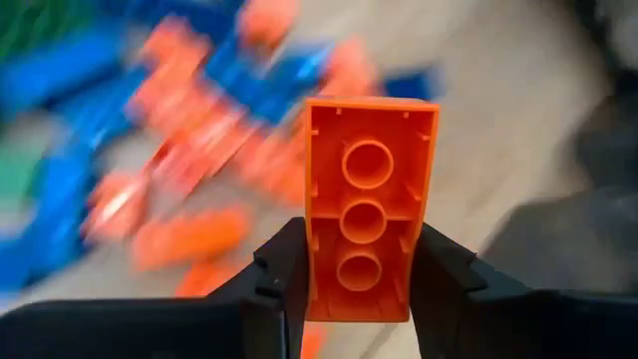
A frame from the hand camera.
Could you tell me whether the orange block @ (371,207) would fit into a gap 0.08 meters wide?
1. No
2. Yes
2
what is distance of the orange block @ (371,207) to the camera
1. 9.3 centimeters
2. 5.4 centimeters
1
